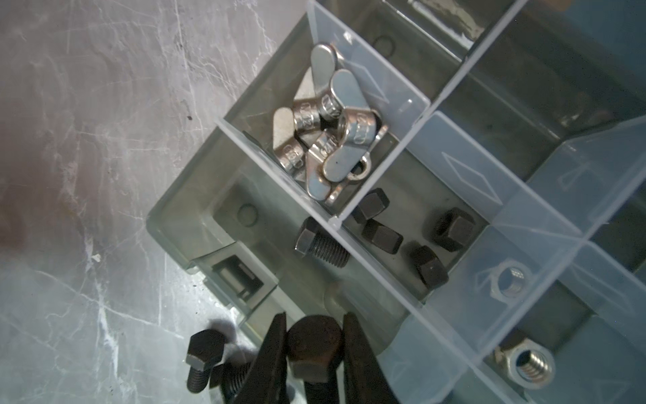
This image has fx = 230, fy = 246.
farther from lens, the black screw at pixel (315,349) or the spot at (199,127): The spot at (199,127)
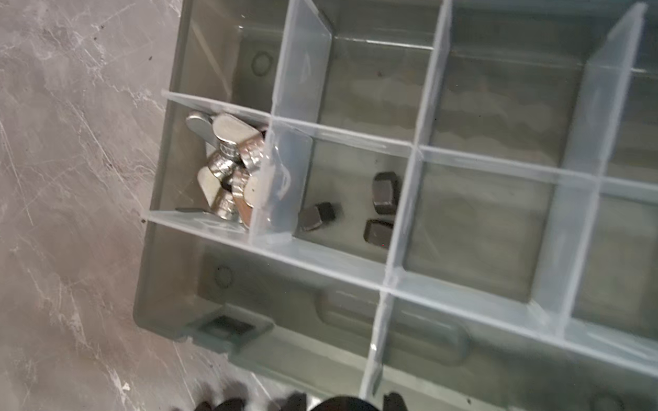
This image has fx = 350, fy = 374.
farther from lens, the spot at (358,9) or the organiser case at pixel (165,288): The organiser case at pixel (165,288)
